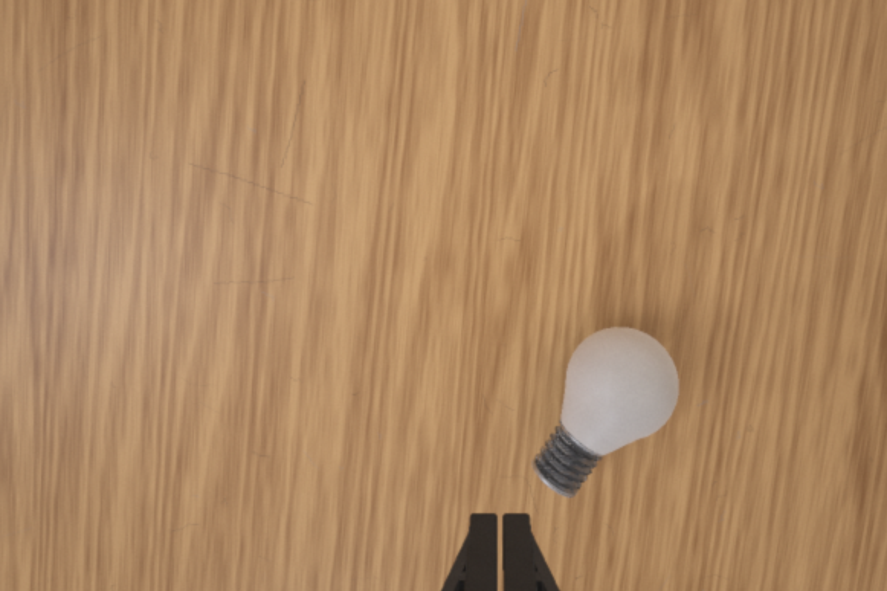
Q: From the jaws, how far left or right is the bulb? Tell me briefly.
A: Looks like 3.0 cm to the right.
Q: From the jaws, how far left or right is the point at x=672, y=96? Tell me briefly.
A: Looks like 5.5 cm to the right.
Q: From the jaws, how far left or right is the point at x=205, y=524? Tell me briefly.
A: Looks like 10.2 cm to the left.
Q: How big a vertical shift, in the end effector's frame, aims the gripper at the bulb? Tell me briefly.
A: 1.8 cm up in the tool frame.
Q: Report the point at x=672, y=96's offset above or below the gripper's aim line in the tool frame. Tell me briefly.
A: Estimate: 10.7 cm up.
